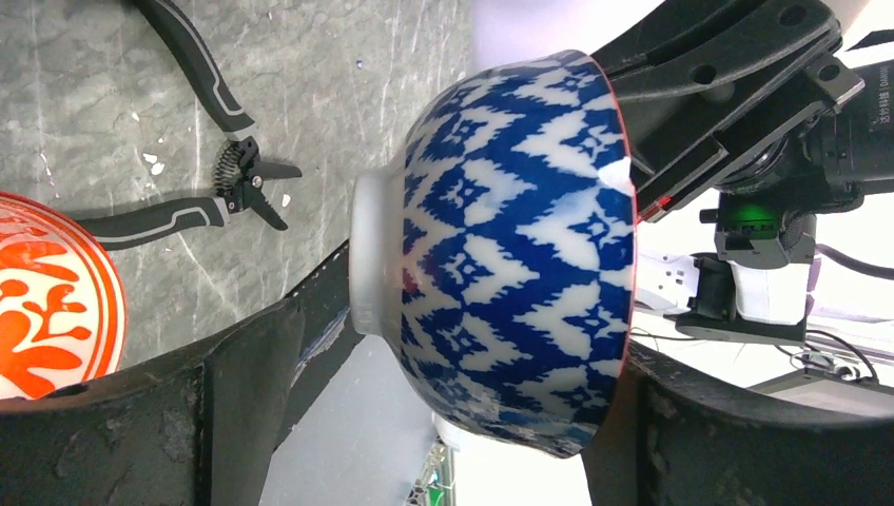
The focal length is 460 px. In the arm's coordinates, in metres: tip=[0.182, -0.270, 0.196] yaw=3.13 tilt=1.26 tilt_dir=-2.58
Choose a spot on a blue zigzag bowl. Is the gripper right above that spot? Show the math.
Blue zigzag bowl: pixel (491, 220)
Spot straight below the gripper: (66, 241)
Error right in the image ≈ -0.038 m (measured in the arm's xy plane; from this camera angle, the point appears right of the landing spot)
Error up in the image ≈ 0.043 m
Image right, in the arm's axes = (cos(yaw), sin(yaw)) = (cos(3.13), sin(3.13)) = (-1.000, 0.012)
Image up, in the arm's axes = (-sin(yaw), cos(yaw)) = (-0.012, -1.000)
Move = error right * image right + error up * image up = -0.038 * (-1.000, 0.012) + 0.043 * (-0.012, -1.000) = (0.037, -0.043) m
Target = tip + move = (0.182, -0.270) + (0.037, -0.043) = (0.219, -0.313) m
Length of the move = sqrt(0.037^2 + (-0.043)^2) = 0.057 m
Lined up (within 0.02 m)? 0.057 >= 0.02, so no
